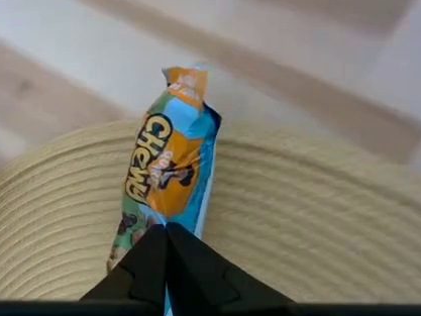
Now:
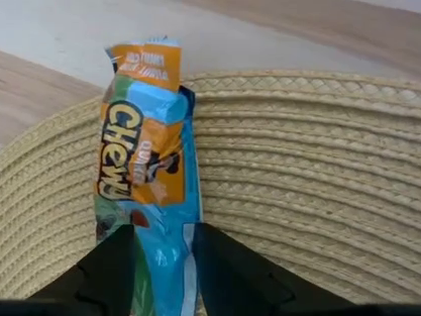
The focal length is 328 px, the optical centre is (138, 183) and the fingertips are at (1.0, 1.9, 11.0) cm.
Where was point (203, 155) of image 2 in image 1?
[216, 185]
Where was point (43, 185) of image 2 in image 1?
[72, 183]
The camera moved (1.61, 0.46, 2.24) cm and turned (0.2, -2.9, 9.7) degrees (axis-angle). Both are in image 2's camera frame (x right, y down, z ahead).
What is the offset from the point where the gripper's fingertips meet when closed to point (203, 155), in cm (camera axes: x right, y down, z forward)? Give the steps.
Same point in image 1: (216, 185)
Lens distortion: small
Without the rotation = (216, 185) rotated by (-0.2, 2.9, -9.7) degrees = (233, 171)
Parallax in x = 233 - 203 = 30 px
Pixels from centre = 233 - 138 = 95 px
Depth = (focal length × move right - pixels from centre × move ahead) / parallax = (328 × 1.61 - 95 × 2.24) / 30 = (528.08 - 212.8) / 30 = 315.28 / 30 = 10.5 cm
Right of the camera = (x - centre x) × depth / focal length = (203 - 138) × 10.5 / 328 = 2.1 cm
Down from the camera = (y - centre y) × depth / focal length = (155 - 183) × 10.5 / 328 = -0.9 cm
Offset = (right, down, depth) - fingertips = (2.1, -0.9, 10.5) - (1.0, 1.9, 11.0) = (1.1, -2.8, -0.5) cm
Would closing now pinch that exact spot? no
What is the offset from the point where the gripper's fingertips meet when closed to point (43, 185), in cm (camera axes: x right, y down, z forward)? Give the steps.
Same point in image 1: (72, 183)
Lens distortion: small
Without the rotation = (72, 183) rotated by (-0.2, 2.9, -9.7) degrees = (90, 194)
Parallax in x = 90 - 43 = 47 px
Pixels from centre = 90 - 138 = -48 px
Depth = (focal length × move right - pixels from centre × move ahead) / parallax = (328 × 1.61 - (-48) × 2.24) / 47 = (528.08 - (-107.52)) / 47 = 635.6 / 47 = 13.5 cm
Right of the camera = (x - centre x) × depth / focal length = (43 - 138) × 13.5 / 328 = -3.9 cm
Down from the camera = (y - centre y) × depth / focal length = (185 - 183) × 13.5 / 328 = 0.1 cm
Offset = (right, down, depth) - fingertips = (-3.9, 0.1, 13.5) - (1.0, 1.9, 11.0) = (-4.9, -1.8, 2.5) cm
Would closing now pinch that exact spot? no
